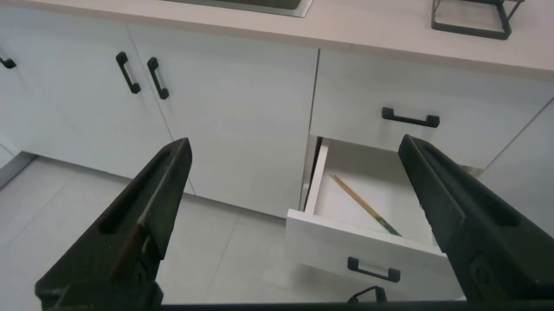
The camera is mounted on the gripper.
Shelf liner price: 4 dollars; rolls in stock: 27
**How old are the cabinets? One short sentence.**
I can't tell the cabinets' age from the photo.

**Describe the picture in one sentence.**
A dark two-fingered gripper faces white kitchen cabinets with black handles, where an open drawer holds a thin stick-like item.

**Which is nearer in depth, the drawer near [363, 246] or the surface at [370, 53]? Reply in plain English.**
Of the drawer near [363, 246] and the surface at [370, 53], the lower depth value goes to the surface at [370, 53].

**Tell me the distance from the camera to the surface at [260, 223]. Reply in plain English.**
The z-distance from the camera to the surface at [260, 223] is 109.7 cm.

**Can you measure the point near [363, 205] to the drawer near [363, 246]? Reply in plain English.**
A string stretched from the point near [363, 205] to the drawer near [363, 246] would measure 22.0 cm.

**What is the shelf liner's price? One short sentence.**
The shelf liner costs 4 dollars.

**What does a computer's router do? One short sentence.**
A router directs data between networks, such as a home network and the internet.

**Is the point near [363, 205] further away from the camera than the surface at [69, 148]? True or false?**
False

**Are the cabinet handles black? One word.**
Yes

